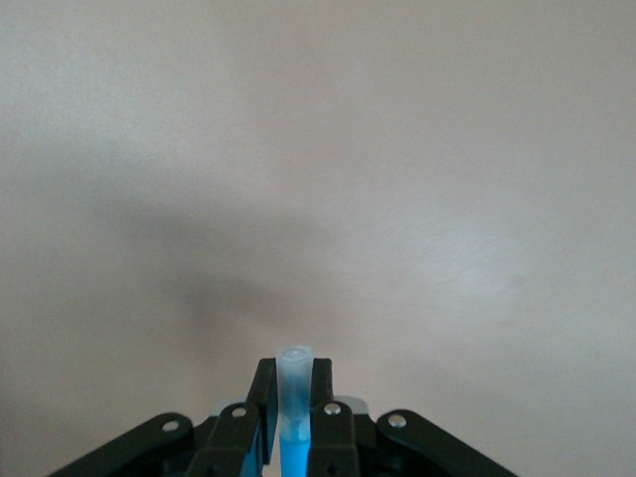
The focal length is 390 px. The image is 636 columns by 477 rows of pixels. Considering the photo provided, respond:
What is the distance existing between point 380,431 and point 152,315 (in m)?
0.244

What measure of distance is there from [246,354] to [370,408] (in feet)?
0.347

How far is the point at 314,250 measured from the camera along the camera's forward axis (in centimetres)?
29.9

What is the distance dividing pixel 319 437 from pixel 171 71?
29.3 cm

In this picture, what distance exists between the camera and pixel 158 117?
11.75 inches

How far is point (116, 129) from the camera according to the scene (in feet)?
0.981

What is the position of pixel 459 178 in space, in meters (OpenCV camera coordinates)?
(0.108, -0.048, 0.297)

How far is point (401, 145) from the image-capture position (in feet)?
0.975

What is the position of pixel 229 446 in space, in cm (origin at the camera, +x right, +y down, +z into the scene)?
(-2.3, 5.2, 9.7)

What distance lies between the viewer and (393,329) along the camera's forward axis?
29.9 centimetres

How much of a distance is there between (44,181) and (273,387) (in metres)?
0.273

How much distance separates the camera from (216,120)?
0.298 meters

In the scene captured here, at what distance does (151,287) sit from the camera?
11.83 inches

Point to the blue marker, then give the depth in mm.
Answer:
(294, 452), 151 mm

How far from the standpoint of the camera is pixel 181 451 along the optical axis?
105 mm
